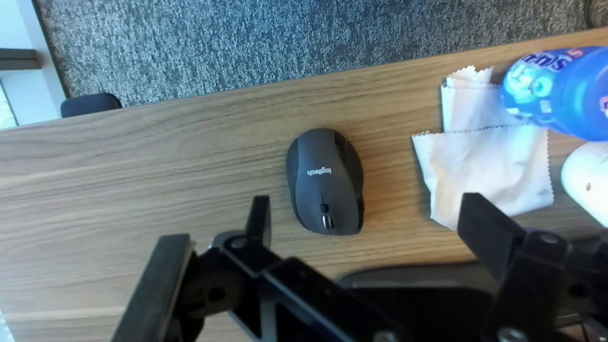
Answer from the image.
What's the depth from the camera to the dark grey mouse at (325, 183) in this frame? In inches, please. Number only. 11.3
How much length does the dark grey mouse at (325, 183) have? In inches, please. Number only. 3.7
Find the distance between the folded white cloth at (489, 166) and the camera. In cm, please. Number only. 29.4
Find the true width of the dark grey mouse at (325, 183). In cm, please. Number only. 6.5
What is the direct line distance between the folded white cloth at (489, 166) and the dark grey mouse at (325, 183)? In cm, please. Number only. 14.0
